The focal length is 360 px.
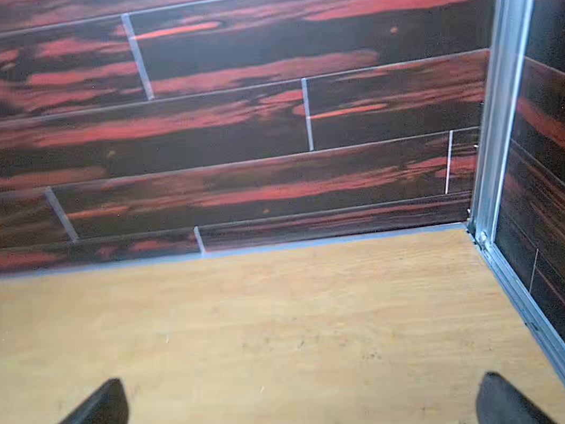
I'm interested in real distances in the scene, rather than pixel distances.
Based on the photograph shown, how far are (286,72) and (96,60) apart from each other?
271mm

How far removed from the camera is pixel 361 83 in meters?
0.515

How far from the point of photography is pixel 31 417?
1.489 ft

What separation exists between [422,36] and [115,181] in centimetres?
52.7

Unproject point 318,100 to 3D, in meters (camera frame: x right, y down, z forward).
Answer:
(0.056, -0.157, 0.530)

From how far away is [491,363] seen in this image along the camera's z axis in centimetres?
40.2

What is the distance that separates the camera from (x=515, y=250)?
0.540 metres

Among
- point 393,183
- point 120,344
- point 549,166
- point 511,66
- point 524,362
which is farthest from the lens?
point 393,183

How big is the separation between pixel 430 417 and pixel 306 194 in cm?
34.9

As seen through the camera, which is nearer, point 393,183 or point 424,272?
point 424,272

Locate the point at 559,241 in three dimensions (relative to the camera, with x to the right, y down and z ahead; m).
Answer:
(0.346, 0.033, 0.437)

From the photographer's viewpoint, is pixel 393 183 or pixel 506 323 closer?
pixel 506 323

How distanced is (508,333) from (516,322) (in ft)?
0.072

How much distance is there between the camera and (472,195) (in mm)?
596

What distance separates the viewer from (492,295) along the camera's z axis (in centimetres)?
47.5

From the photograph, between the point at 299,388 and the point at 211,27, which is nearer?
the point at 299,388

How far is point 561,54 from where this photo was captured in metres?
0.387

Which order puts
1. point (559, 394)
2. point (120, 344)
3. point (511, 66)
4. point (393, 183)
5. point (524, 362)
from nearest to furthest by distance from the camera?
point (559, 394) < point (524, 362) < point (511, 66) < point (120, 344) < point (393, 183)

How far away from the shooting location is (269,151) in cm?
57.5

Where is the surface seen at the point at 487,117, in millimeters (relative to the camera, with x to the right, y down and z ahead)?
(307, -132, 517)

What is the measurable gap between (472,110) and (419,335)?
324mm

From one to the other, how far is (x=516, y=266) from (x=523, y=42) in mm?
302

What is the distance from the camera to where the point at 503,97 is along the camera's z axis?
0.489 m
